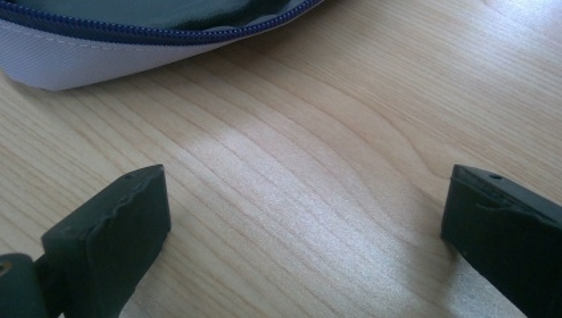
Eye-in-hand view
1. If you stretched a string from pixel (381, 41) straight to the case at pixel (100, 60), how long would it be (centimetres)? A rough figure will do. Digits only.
12
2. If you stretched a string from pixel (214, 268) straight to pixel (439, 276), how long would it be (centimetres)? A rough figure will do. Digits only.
7
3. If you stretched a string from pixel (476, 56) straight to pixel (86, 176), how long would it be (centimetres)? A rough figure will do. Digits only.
17
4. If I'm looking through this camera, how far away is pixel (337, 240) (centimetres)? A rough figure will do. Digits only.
9
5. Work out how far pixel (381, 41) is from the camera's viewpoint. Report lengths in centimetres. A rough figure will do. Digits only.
14
